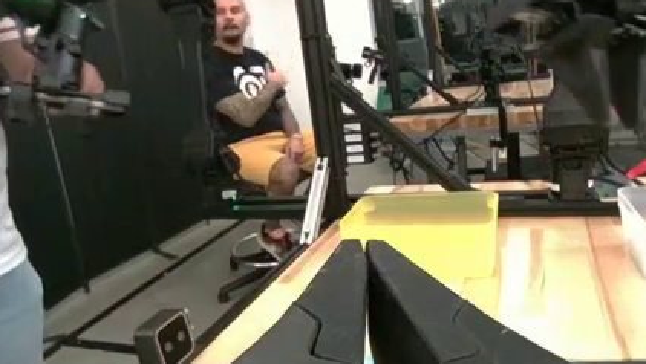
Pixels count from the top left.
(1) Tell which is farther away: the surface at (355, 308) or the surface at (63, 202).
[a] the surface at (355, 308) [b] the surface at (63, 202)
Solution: b
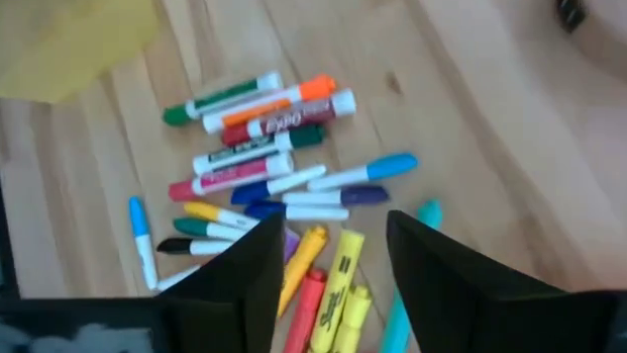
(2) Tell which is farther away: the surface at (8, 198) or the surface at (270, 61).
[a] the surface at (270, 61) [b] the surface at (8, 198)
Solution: b
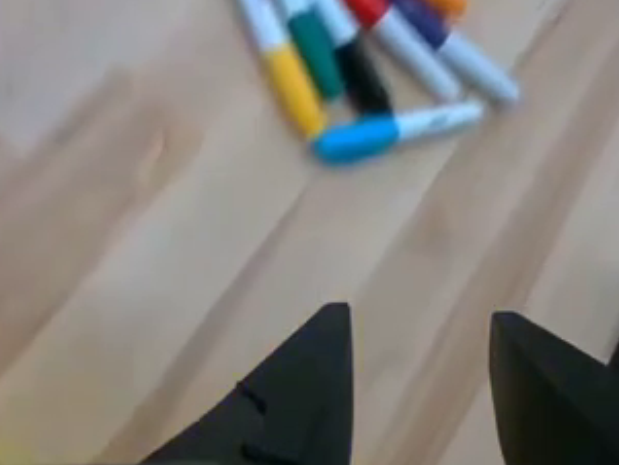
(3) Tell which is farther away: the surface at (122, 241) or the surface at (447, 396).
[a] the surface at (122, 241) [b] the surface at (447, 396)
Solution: b
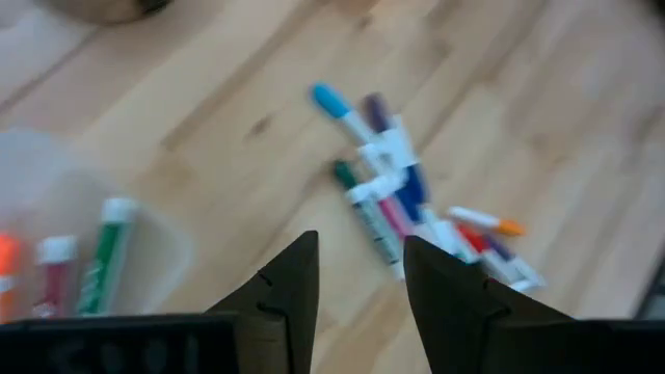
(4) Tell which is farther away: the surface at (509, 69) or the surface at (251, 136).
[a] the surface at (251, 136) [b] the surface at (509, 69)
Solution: b
